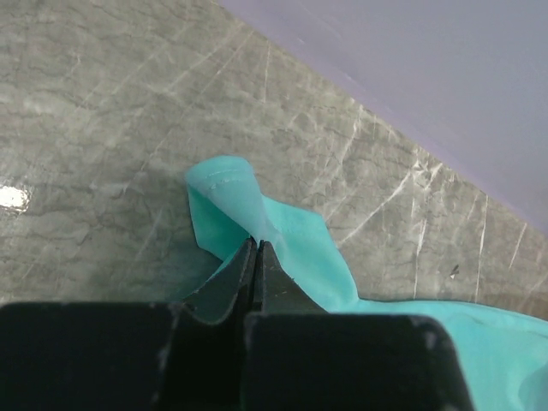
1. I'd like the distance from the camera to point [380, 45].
about 20.3 cm
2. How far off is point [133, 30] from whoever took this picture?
about 16.9 cm
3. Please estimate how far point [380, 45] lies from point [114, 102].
about 15.7 cm
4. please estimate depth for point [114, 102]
about 16.5 cm
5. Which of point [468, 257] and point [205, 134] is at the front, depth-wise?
point [205, 134]
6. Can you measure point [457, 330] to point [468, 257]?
about 7.1 cm
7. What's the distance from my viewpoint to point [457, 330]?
about 31.9 cm
